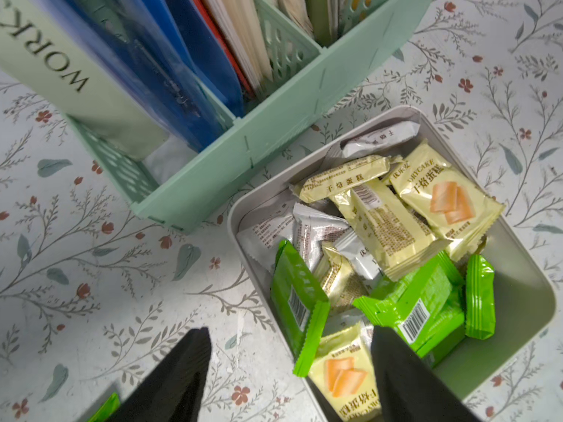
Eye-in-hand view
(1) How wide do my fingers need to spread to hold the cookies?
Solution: 4.0 centimetres.
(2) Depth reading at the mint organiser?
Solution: 21.3 centimetres.
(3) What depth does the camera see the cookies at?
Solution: 17.8 centimetres.
